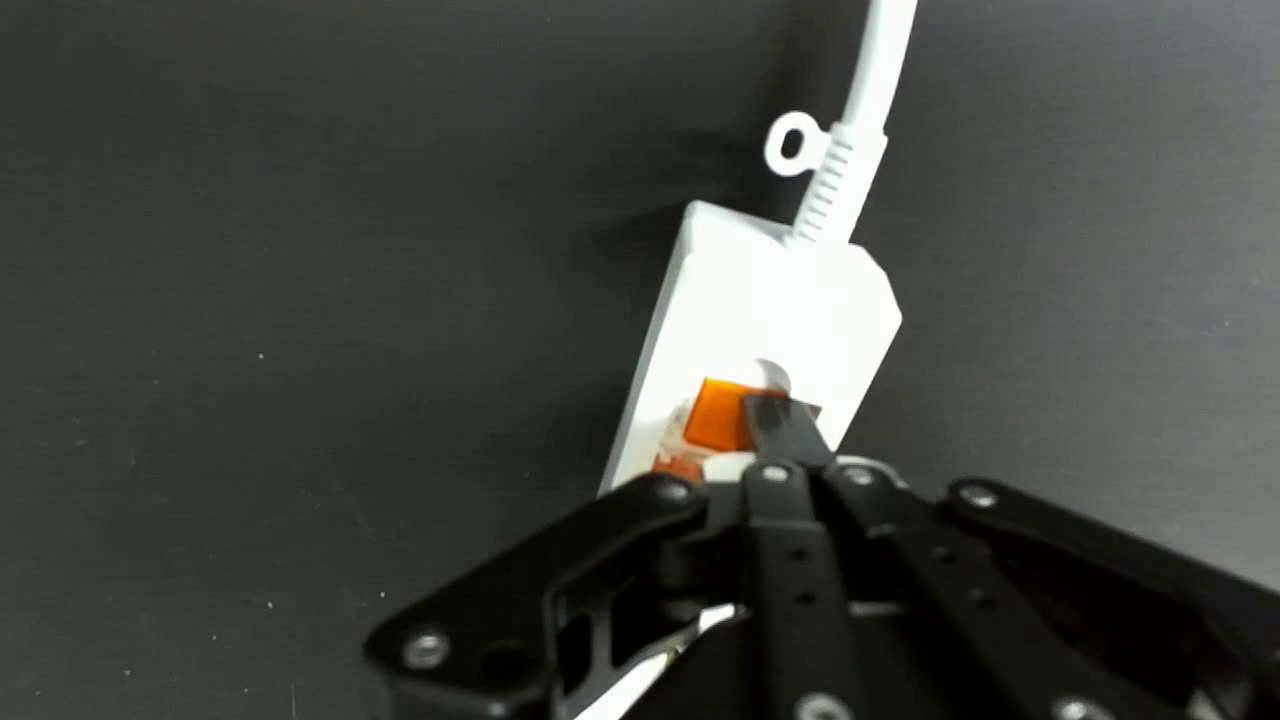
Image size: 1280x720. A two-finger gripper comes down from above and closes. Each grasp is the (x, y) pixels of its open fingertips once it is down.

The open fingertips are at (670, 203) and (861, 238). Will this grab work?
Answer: No

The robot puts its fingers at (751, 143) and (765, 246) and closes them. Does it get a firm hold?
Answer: No

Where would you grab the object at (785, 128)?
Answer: [[722, 124], [852, 152]]

